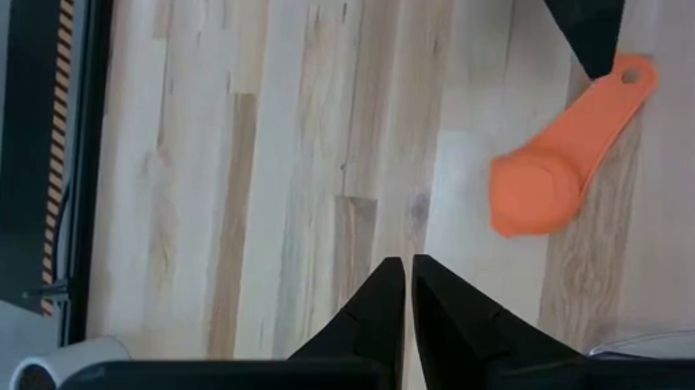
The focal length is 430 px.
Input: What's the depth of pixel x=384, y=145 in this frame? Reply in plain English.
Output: In camera coordinates, pixel x=384, y=145 has a depth of 34.9 centimetres.
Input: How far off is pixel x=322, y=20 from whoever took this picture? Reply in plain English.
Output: The range from the camera to pixel x=322, y=20 is 37.8 centimetres.
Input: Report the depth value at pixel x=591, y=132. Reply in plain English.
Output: Pixel x=591, y=132 is at a depth of 27.7 centimetres.
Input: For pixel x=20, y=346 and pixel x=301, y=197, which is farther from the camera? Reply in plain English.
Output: Between pixel x=20, y=346 and pixel x=301, y=197, the more distant from the lens is pixel x=20, y=346.
